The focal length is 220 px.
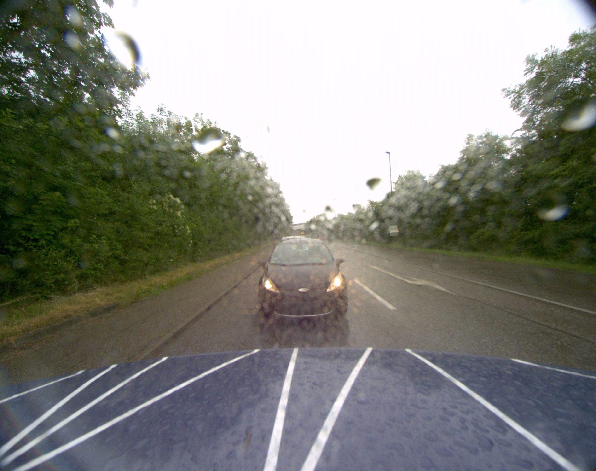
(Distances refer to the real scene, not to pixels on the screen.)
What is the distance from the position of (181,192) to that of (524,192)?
17.6m

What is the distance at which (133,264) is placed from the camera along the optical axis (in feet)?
22.2

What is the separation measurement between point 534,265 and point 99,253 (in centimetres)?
1515

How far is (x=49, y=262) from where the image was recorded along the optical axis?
4.64 meters

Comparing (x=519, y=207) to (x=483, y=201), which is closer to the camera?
(x=519, y=207)

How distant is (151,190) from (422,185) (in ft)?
64.2

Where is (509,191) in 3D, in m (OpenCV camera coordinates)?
(10.76, -2.21, 11.25)

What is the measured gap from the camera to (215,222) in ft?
45.3

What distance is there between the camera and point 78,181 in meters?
6.92

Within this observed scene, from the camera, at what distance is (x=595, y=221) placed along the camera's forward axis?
795cm

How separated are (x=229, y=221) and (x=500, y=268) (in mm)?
17592

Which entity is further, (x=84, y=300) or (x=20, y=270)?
(x=84, y=300)

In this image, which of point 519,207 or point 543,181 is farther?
point 519,207

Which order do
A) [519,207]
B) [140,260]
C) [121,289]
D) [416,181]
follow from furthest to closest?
[416,181]
[519,207]
[140,260]
[121,289]

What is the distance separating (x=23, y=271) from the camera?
165 inches

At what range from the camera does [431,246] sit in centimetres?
1682

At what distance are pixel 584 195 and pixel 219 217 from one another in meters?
17.3

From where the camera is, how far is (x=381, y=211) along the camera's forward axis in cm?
2705

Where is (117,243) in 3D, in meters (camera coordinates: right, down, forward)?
(-5.65, 0.26, 6.76)

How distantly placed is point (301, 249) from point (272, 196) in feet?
110

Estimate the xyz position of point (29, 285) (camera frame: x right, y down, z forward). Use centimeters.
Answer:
(-541, 101, 433)

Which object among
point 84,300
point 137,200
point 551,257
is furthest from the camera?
point 551,257

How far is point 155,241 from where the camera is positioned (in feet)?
27.0
